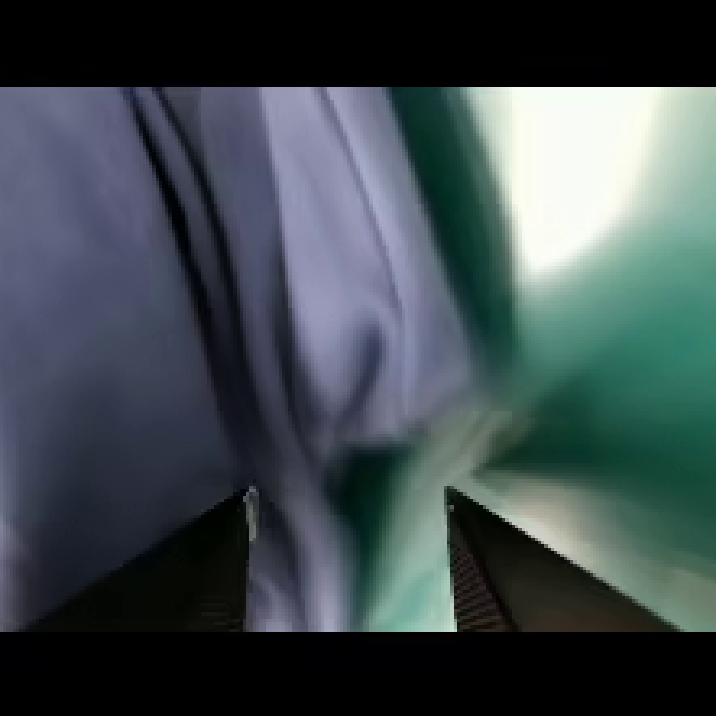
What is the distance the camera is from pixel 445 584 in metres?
0.174

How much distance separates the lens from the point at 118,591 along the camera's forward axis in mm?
112

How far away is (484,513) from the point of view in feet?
0.483

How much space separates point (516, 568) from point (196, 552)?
2.16 inches

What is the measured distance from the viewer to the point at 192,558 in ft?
0.411

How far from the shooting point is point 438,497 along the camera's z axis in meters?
0.163

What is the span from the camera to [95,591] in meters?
0.112

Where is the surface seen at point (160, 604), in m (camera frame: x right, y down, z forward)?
(-0.030, 0.037, 0.109)

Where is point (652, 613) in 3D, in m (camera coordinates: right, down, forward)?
(0.042, 0.036, 0.107)

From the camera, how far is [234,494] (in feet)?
0.524

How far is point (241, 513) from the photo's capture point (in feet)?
0.493

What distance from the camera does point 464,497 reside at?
0.515 ft

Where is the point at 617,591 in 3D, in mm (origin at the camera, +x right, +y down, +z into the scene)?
(39, 35, 114)
